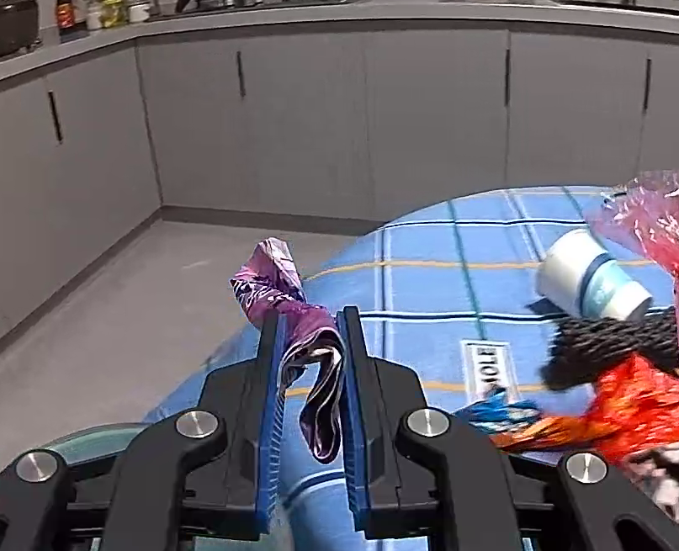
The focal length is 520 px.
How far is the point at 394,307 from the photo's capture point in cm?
43.4

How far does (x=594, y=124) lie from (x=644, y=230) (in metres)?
1.348

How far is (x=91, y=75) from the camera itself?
4.622ft

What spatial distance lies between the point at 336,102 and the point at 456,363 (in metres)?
1.298

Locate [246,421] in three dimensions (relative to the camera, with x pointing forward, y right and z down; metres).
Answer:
(0.085, -0.015, 0.025)

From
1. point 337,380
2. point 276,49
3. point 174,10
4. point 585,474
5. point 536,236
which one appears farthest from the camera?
point 174,10

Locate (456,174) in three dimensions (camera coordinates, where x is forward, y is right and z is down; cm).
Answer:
(155.6, 36.3, -30.4)

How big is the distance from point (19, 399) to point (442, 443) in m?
1.385

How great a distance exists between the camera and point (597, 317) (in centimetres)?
36.8

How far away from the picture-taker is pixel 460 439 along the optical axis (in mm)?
79

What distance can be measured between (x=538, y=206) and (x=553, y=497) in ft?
1.825

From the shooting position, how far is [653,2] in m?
1.462

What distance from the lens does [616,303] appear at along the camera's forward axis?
357mm

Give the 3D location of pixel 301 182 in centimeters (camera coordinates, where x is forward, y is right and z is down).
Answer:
(171.8, -12.6, -30.8)

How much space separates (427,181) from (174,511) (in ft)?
5.217

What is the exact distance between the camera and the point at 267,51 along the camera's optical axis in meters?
1.490

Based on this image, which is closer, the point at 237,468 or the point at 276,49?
the point at 237,468

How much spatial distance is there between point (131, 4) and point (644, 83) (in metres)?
1.792

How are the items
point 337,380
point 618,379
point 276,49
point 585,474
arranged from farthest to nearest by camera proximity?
point 276,49 → point 618,379 → point 337,380 → point 585,474

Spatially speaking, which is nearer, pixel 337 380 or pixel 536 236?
pixel 337 380

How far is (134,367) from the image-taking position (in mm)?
1274

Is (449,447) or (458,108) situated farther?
(458,108)

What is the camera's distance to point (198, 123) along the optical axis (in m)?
1.691
